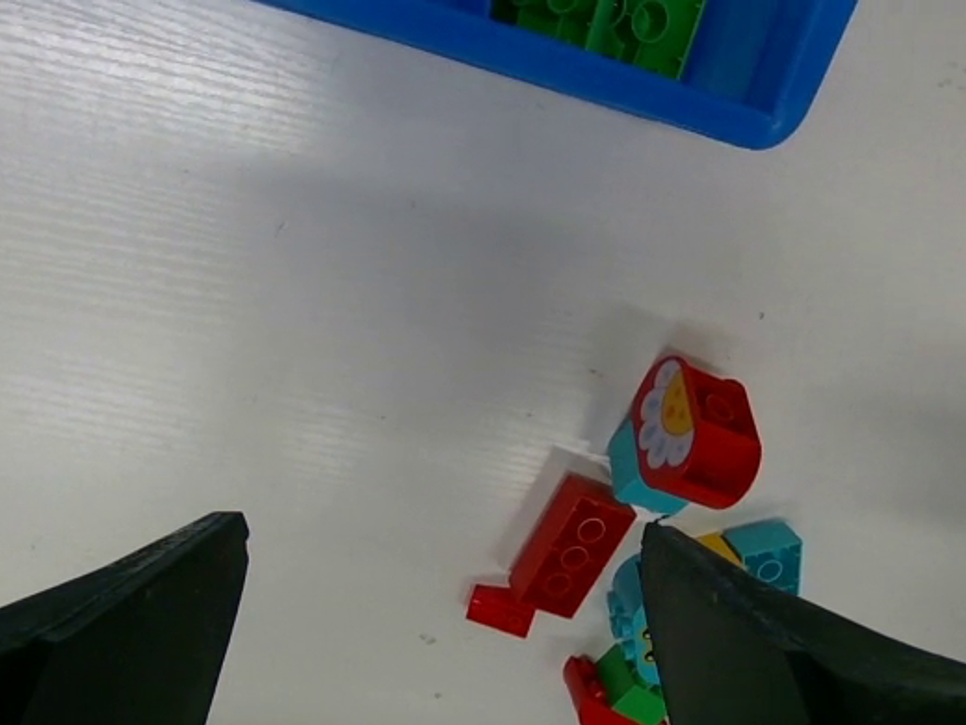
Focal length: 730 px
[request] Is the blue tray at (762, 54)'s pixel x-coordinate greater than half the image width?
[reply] Yes.
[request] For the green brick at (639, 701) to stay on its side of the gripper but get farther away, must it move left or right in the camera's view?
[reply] Right.
